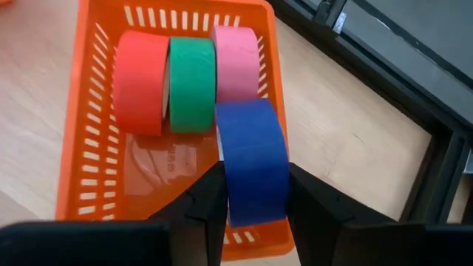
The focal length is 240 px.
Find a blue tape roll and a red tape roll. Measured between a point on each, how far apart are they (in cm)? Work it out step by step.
Blue tape roll: at (253, 146), depth: about 9.2 cm
Red tape roll: at (140, 76), depth: about 12.4 cm
Gap across the image: about 6.6 cm
Depth gap = 12.4 - 9.2 = 3.2 cm
Distance = sqrt(gap across the image^2 + depth gap^2) = sqrt(6.6^2 + 3.2^2) = 7.3 cm
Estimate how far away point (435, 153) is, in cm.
21.6
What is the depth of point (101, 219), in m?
0.136
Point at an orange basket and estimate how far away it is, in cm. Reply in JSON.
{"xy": [127, 172], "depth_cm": 16.6}
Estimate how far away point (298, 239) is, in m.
0.085
